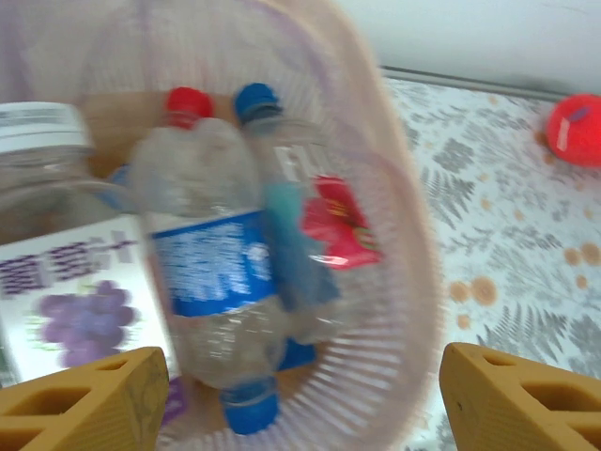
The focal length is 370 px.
### Approaching the red label @ (324, 221) to sweep it apart from the grape-label bottle @ (70, 305): come at it from the right or left, in camera terms?
Left

### From the camera's view, does the blue label @ (211, 268) add to the count of things on the gripper's left side?
Yes

### If you stood facing the lens, would the red label @ (324, 221) be on your right compared to the grape-label bottle @ (70, 305)?
No

